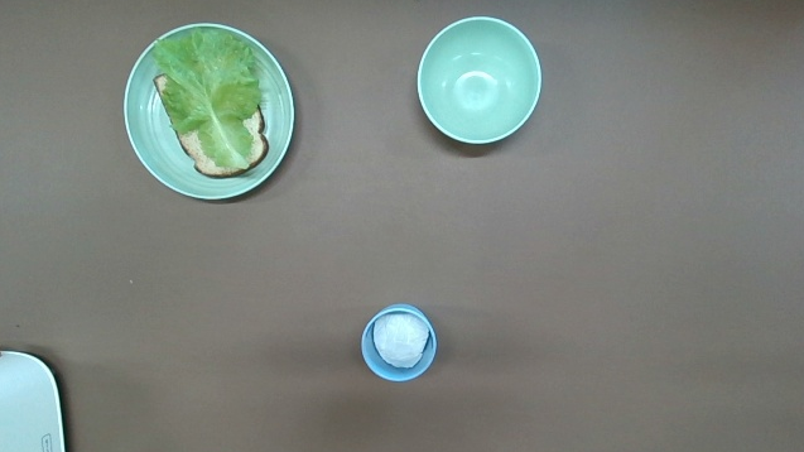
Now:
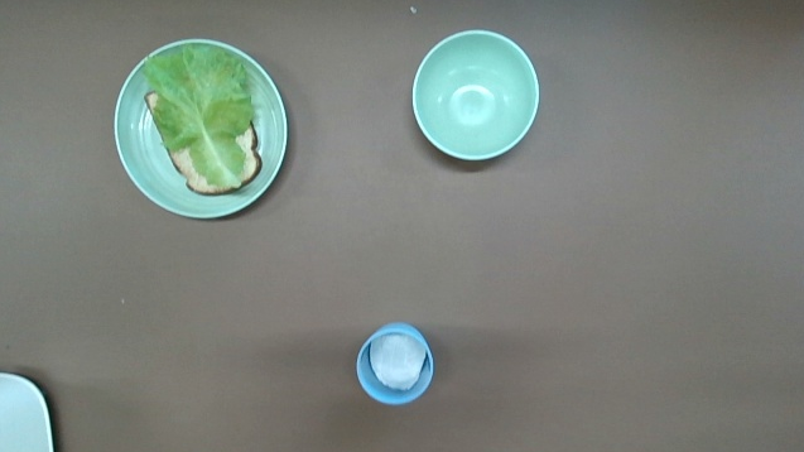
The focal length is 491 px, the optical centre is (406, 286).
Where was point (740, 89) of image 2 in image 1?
[738, 77]
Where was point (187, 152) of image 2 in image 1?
[195, 134]
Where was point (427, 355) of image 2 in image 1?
[430, 334]
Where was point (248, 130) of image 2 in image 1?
[255, 114]
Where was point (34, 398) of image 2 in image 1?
[44, 376]
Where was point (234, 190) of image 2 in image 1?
[241, 172]
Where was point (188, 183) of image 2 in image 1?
[196, 165]
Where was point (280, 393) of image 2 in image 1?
[285, 373]
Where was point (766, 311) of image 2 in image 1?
[761, 295]
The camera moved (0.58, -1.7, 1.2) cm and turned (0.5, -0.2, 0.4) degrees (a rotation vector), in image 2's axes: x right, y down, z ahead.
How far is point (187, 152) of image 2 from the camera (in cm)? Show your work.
Match in image 1: (195, 134)
Lens distortion: small
With the camera's turn undone = (195, 134) rotated by (-0.5, 0.2, -0.4) degrees = (197, 140)
Parallax in y = 140 - 152 = -12 px
Pixels from centre = 140 - 286 = -146 px
Depth = (focal length * move down - pixels from centre * move ahead) / parallax = (491 * (-1.7) - (-146) * 1.2) / (-12) = (-834.7 - (-175.2)) / (-12) = -659.5 / (-12) = 55.0 cm
